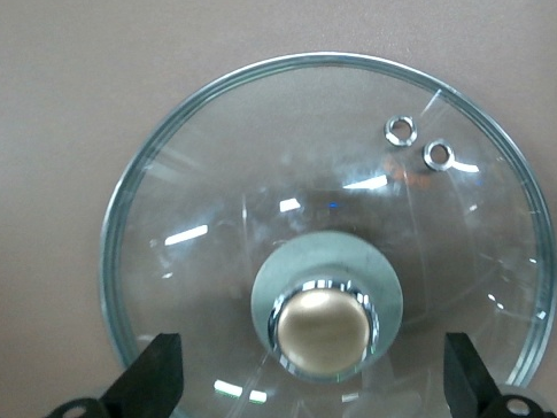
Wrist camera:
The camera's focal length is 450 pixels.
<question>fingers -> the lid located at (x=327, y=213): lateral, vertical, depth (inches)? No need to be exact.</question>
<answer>Estimate: 0 inches to the right, 1 inch up and 3 inches forward.</answer>
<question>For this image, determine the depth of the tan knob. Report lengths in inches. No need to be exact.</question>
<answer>Roughly 7 inches from the viewpoint.</answer>
